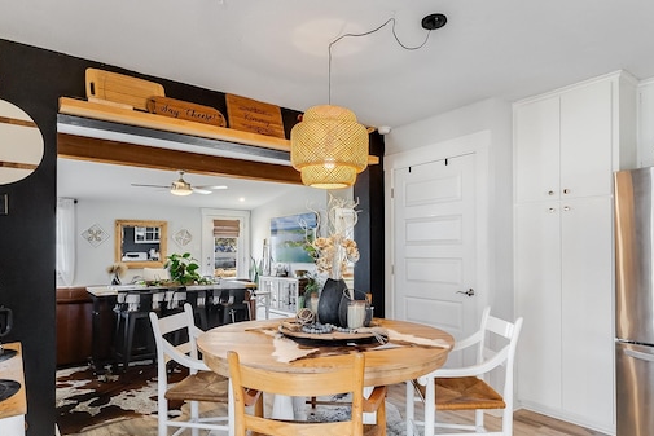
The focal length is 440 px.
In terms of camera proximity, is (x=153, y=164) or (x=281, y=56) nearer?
(x=281, y=56)

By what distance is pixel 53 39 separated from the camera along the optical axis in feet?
8.13

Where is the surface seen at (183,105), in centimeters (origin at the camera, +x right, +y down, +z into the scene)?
(-98, -77, 302)

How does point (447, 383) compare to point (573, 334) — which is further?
point (573, 334)

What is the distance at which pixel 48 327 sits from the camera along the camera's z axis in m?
2.55

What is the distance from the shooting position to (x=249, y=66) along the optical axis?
2832mm

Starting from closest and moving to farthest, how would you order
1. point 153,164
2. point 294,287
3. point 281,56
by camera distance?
point 281,56, point 153,164, point 294,287

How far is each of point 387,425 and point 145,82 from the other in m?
2.82

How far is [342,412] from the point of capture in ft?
10.5

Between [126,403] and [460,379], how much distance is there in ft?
8.24

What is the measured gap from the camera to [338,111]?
7.36ft

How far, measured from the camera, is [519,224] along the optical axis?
11.4 feet

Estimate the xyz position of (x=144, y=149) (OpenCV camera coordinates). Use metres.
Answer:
(-2.02, -0.76, 4.88)

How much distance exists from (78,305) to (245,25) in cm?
342

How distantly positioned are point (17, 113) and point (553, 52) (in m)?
3.13

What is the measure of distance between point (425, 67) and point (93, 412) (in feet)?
10.9

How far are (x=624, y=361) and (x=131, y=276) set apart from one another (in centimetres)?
807

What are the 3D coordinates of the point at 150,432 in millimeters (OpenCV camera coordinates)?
(-1141, 1395, 2825)

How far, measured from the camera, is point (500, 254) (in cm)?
339

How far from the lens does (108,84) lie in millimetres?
2726

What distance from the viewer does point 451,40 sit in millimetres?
2461

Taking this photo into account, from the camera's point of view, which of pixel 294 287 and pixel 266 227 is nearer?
pixel 294 287

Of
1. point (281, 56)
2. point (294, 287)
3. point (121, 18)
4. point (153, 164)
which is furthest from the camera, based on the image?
point (294, 287)
